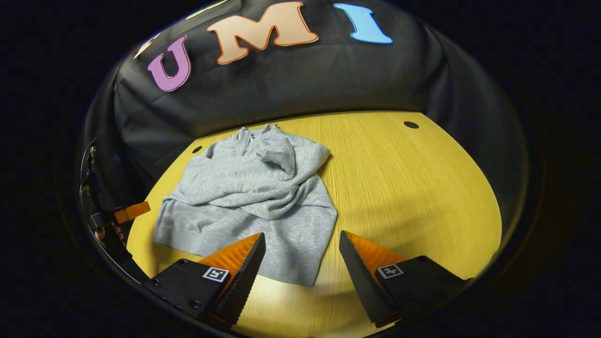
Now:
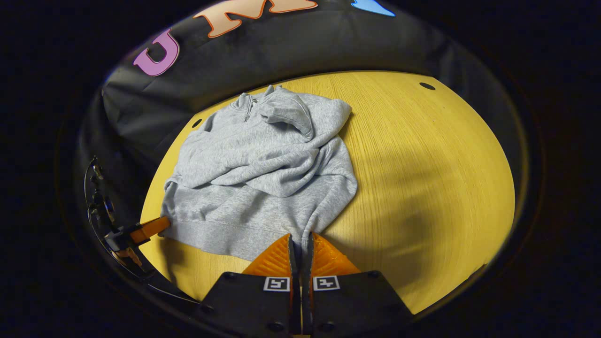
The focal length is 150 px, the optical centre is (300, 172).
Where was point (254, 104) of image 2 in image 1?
[252, 140]
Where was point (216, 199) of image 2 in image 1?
[213, 216]
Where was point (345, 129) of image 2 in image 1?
[323, 169]
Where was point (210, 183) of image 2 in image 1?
[208, 203]
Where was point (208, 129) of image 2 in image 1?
[210, 157]
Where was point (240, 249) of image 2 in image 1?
hidden
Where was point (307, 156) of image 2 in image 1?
[288, 192]
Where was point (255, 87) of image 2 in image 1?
[254, 123]
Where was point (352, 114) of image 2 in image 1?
[331, 156]
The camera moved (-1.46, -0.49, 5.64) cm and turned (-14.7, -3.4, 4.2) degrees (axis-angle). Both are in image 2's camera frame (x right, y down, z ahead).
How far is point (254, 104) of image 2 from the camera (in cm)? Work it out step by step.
Match in image 1: (252, 140)
Lens distortion: too large to triangulate
Depth by eye ≈ 36.3 cm
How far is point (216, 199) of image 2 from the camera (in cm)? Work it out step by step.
Match in image 1: (213, 216)
Lens distortion: too large to triangulate
Depth by eye ≈ 20.4 cm
